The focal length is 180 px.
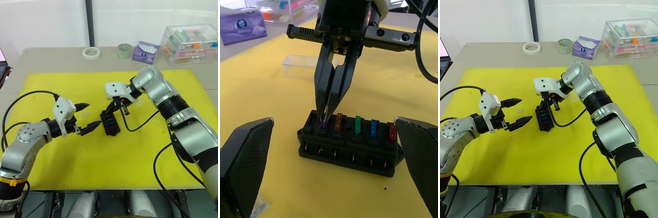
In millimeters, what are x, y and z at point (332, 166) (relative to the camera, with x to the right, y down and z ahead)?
(4, 56, 178)

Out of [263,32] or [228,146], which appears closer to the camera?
[228,146]

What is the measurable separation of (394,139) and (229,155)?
5.69 inches

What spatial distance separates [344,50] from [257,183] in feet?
0.439

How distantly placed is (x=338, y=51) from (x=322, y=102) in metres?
0.052

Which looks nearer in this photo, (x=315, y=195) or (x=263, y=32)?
(x=315, y=195)

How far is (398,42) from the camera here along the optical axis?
14.7 centimetres

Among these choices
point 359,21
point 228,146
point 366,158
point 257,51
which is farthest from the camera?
point 257,51

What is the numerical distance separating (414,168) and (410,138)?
1.4 cm

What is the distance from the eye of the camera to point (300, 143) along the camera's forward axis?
18.4 cm

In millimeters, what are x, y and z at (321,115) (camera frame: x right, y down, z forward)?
(-8, 6, 177)

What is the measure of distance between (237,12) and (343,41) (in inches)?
15.67

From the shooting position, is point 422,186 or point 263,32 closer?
point 422,186

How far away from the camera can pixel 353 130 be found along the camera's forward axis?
178 millimetres

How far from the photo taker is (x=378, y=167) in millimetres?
172

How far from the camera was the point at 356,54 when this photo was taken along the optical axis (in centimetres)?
15.4

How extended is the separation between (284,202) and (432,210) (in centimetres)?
11.5

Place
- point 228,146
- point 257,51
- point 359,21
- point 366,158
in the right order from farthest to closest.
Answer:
point 257,51
point 366,158
point 359,21
point 228,146

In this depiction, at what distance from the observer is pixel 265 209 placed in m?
0.142

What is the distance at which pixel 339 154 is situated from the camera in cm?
18.0

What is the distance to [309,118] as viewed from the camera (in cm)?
19.1

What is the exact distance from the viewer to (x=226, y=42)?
1.434 ft

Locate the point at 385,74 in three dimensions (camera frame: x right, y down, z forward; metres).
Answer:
(0.095, -0.058, 0.310)
